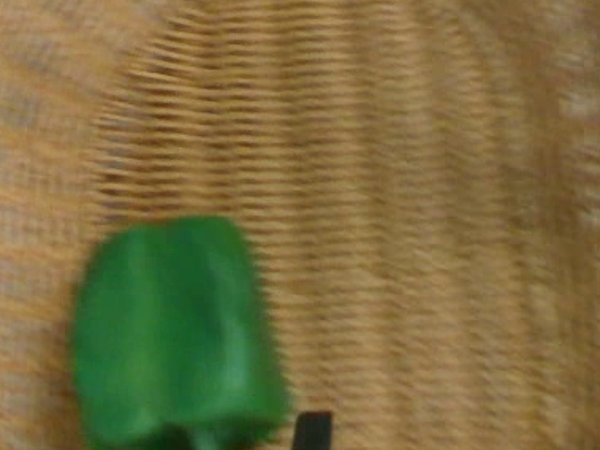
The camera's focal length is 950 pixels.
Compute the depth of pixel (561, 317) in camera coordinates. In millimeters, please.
About 339 millimeters.
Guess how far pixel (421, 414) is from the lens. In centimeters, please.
About 34.1 centimeters.
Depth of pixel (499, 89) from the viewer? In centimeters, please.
About 36.7 centimeters.
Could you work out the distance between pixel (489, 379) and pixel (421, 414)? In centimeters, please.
About 2.8 centimeters.
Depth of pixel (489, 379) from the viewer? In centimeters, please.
About 34.0 centimeters.
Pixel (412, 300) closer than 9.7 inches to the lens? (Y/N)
N.
